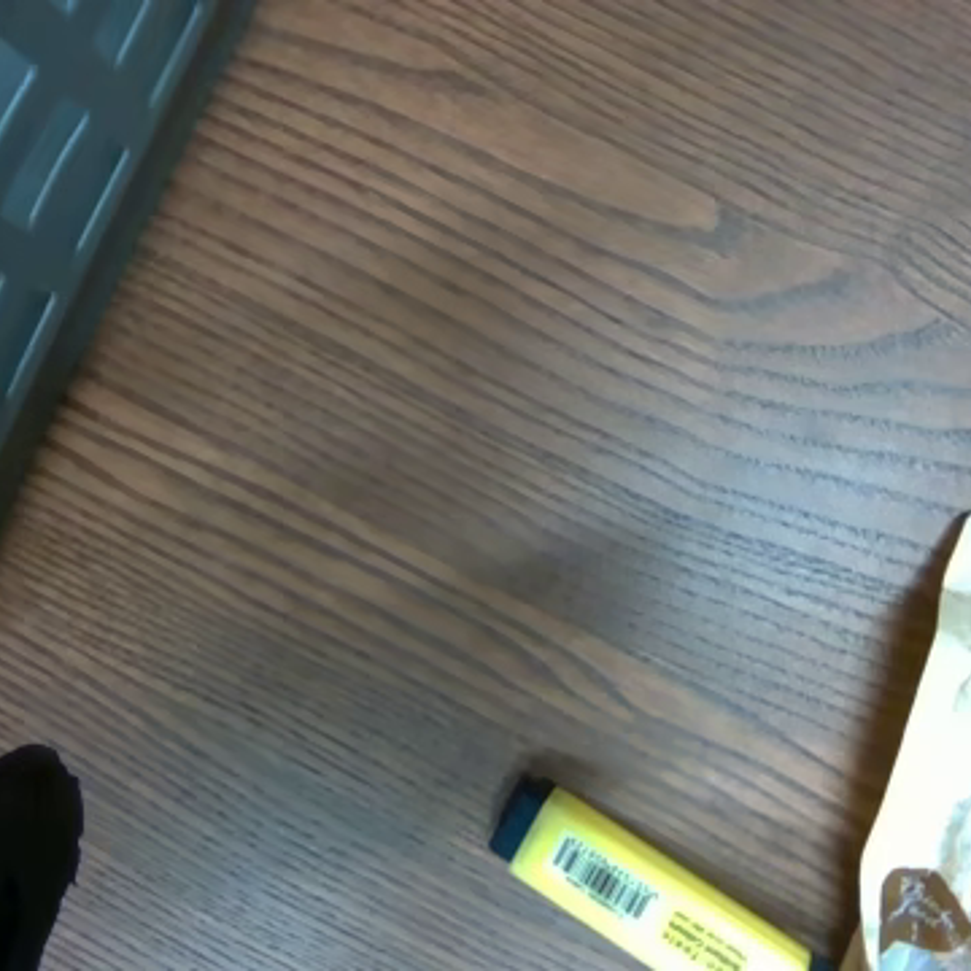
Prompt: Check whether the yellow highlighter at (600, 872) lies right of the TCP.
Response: yep

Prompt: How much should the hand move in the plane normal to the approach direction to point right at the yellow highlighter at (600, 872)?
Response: right by 1.4 cm, down by 11.5 cm

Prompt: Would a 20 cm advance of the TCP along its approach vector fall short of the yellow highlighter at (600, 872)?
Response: nope

